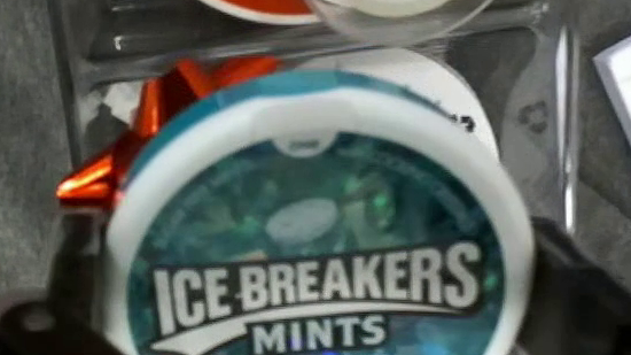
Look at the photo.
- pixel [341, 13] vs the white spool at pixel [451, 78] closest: Pixel [341, 13]
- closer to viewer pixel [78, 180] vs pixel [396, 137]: Pixel [396, 137]
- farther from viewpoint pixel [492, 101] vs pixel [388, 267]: Pixel [492, 101]
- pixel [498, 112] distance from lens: 27 cm
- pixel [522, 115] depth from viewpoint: 27 cm
